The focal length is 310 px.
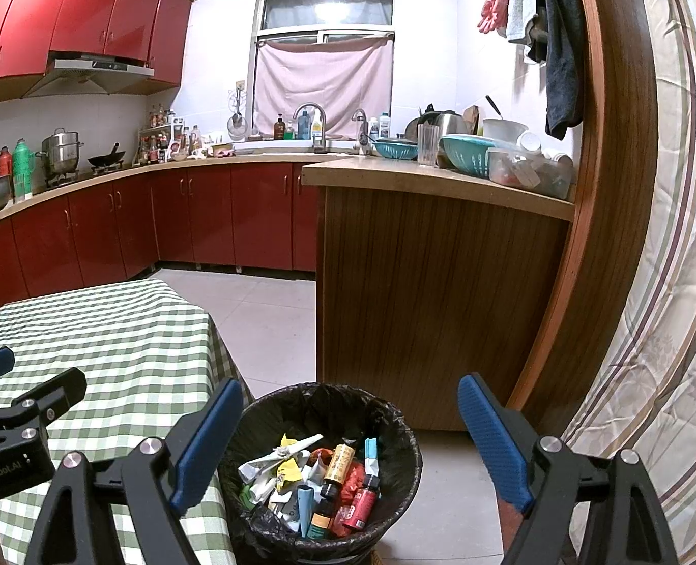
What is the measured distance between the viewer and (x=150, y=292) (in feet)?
1.643

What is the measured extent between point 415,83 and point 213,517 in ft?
7.874

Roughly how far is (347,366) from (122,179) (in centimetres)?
175.7

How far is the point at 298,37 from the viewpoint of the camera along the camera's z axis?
186.3 centimetres

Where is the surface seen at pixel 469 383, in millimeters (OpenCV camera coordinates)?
(44, 36, 103)

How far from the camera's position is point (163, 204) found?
1.805 meters

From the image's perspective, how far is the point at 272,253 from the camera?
188.3cm

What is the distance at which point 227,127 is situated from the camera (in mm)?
2063

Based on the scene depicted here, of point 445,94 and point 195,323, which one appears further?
point 445,94

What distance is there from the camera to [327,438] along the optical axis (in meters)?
0.395

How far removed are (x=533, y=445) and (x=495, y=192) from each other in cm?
57.0

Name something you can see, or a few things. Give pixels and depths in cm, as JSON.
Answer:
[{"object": "bin", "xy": [396, 470], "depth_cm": 31.4}]

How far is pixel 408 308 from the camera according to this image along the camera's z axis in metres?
0.697

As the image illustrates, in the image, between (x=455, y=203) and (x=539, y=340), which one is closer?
(x=455, y=203)

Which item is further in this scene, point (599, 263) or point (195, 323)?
point (599, 263)

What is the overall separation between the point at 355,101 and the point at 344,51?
446 mm

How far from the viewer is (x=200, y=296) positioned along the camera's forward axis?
5.640 feet

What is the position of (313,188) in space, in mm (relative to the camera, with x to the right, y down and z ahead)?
(-192, -525, 1693)
